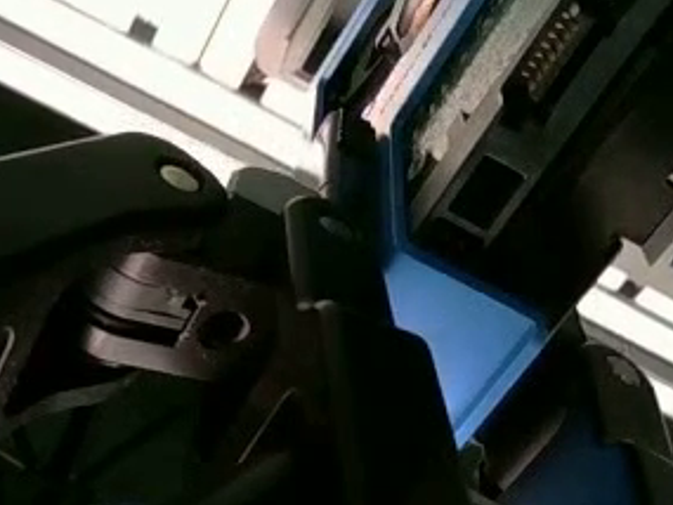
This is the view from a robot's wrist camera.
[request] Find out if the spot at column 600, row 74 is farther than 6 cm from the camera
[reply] yes
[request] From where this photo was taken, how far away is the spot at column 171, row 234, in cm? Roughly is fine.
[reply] 10
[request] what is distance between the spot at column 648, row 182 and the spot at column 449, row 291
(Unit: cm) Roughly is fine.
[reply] 3
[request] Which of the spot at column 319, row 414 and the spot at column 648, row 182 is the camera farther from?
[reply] spot at column 648, row 182
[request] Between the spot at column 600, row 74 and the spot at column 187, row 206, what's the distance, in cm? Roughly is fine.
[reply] 5
